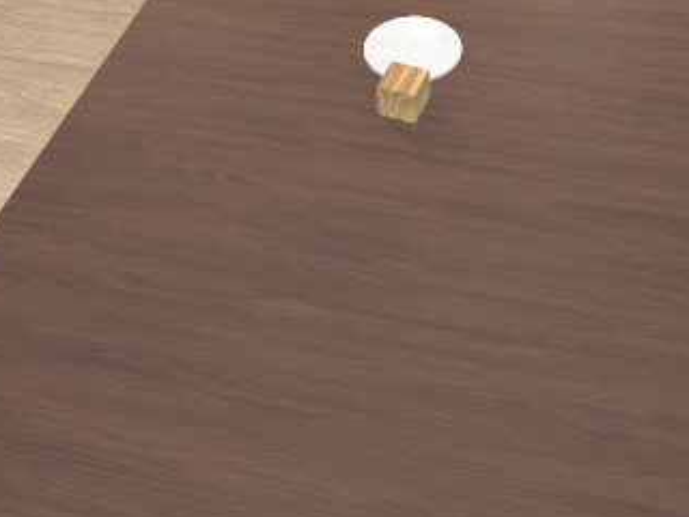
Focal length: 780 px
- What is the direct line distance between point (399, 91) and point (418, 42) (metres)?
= 0.118
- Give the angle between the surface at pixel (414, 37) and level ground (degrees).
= 0
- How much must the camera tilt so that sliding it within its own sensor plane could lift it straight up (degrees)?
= 55
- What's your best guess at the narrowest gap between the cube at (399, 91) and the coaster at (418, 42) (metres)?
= 0.011
